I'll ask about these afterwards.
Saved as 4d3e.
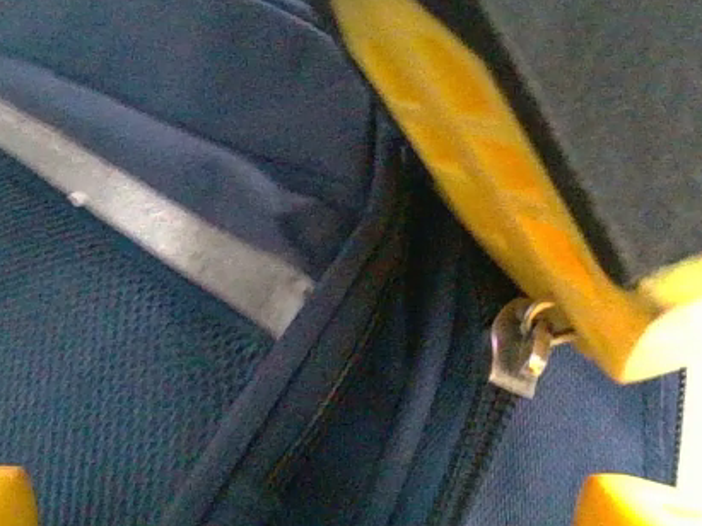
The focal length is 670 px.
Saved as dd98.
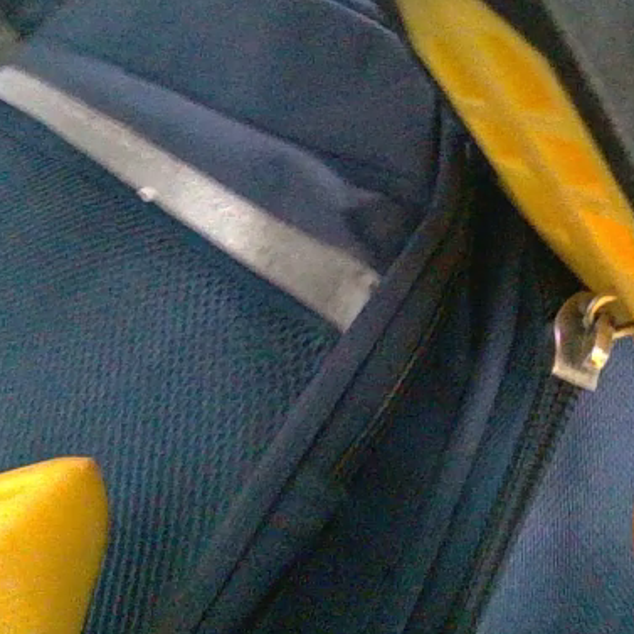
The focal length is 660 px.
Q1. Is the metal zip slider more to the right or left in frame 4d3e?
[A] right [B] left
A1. A

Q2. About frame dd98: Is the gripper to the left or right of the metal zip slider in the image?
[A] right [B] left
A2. B

